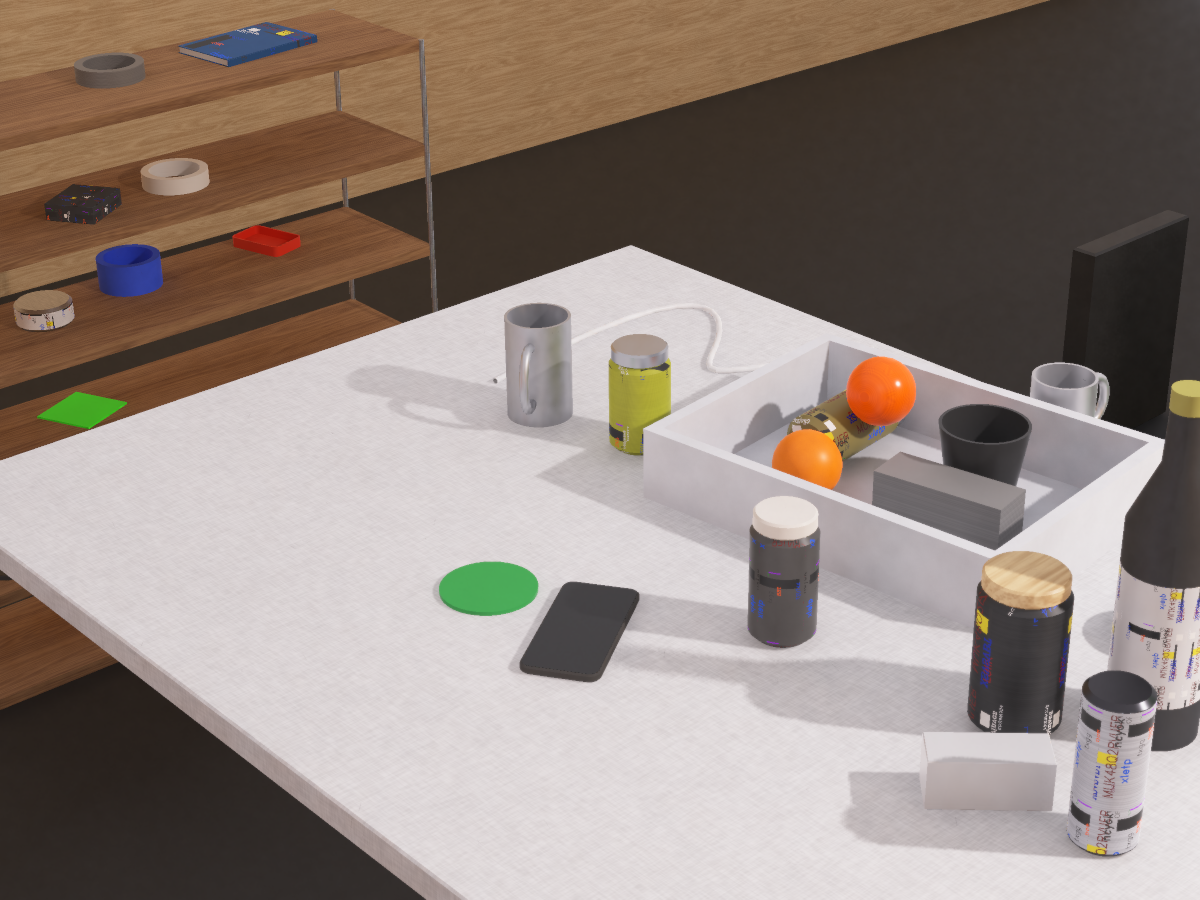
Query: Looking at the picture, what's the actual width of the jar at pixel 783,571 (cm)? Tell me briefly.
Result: My estimate is 6 cm.
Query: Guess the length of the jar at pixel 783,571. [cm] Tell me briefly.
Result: Roughly 13 cm at its longest.
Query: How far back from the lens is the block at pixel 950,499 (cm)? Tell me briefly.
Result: 194 cm or so.
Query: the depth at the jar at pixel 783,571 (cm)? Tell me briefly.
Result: Looks like 177 cm.
